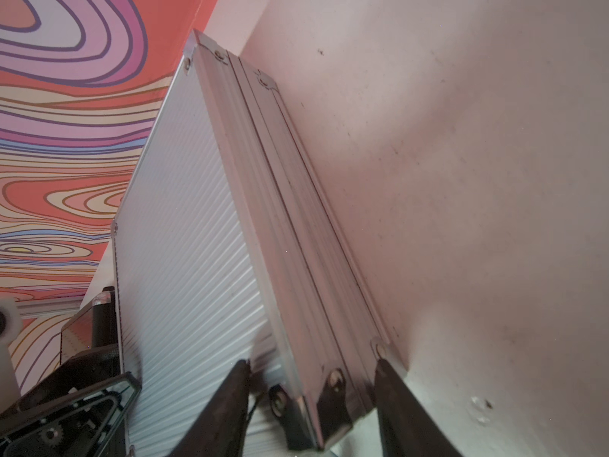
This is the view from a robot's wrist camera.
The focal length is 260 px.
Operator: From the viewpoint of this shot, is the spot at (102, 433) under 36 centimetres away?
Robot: yep
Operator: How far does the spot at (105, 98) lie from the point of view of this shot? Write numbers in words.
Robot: thirty-six centimetres
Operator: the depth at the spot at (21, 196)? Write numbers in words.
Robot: forty-five centimetres
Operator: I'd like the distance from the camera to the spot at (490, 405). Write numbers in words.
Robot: ten centimetres
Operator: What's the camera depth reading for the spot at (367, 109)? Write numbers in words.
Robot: fourteen centimetres
